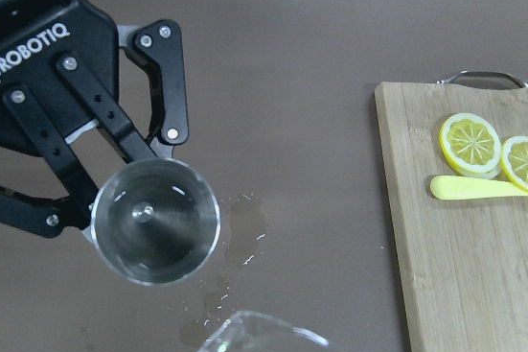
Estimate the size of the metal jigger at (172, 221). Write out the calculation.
True span ≈ 4.8 cm
Endpoints: (92, 221), (219, 221)
Apparent span = 219 − 92 = 127 px
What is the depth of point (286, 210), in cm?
38.5
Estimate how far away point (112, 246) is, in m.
0.17
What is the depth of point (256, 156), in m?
0.40
